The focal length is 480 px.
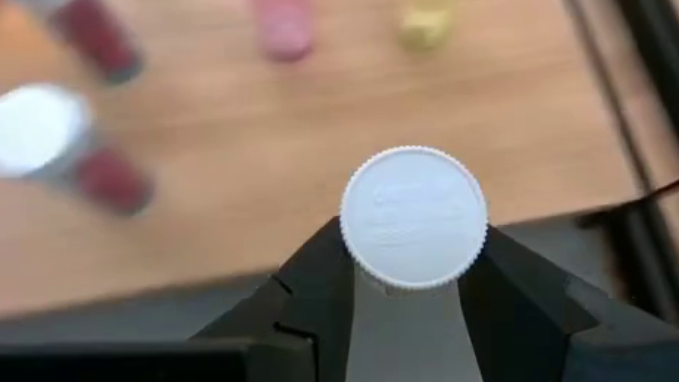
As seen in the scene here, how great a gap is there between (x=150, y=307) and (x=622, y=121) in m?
0.251

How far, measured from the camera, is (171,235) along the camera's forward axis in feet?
0.624

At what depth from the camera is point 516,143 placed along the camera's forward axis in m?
0.195

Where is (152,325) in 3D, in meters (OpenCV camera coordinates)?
(-0.083, 0.060, 0.223)

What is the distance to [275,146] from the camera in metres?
0.198

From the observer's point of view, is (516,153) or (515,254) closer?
(515,254)

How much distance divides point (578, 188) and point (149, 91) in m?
0.184

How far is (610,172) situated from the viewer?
0.624 ft

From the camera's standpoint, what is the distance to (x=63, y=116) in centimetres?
13.6

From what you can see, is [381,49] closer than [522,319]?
No

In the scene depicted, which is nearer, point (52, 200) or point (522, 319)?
point (522, 319)

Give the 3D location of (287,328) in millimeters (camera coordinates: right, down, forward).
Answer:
(-6, 17, 62)

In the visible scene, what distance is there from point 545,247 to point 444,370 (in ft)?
0.244

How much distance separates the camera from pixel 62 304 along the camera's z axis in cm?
18.6

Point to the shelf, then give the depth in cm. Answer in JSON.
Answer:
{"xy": [346, 149], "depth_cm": 19.7}

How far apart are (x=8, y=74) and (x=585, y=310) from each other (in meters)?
0.241

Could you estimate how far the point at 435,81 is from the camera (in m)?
0.204

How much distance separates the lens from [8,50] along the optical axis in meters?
0.216
